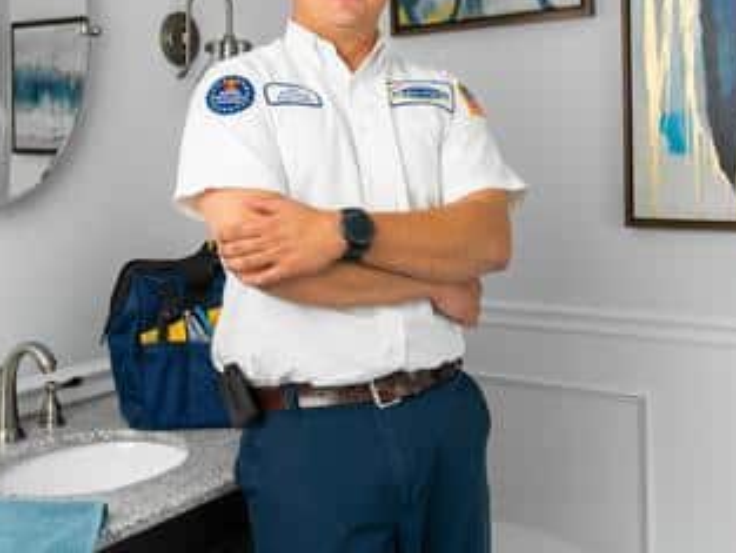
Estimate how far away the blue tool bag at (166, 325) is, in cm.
187.9
